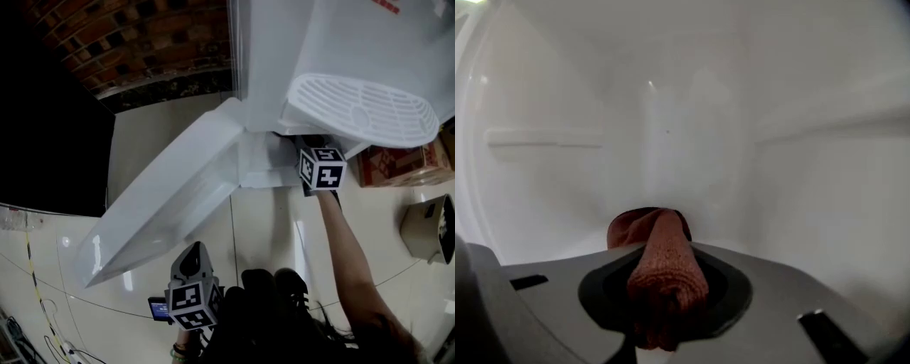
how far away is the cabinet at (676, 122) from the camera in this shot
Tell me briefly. The depth at the cabinet at (676, 122) is 0.147 meters.
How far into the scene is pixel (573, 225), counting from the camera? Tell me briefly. From the lens, pixel (573, 225) is about 0.135 meters away.
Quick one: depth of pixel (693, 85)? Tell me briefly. Measured from the camera, pixel (693, 85) is 0.132 meters away.
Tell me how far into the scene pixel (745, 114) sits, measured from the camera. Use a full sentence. Relative to the camera, pixel (745, 114) sits at a depth of 0.125 meters.
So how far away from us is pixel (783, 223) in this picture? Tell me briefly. The depth at pixel (783, 223) is 0.129 meters.
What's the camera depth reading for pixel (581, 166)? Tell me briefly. The distance from the camera to pixel (581, 166) is 0.143 meters.
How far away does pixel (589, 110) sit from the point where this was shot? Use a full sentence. From the look of it, pixel (589, 110) is 0.138 meters from the camera.
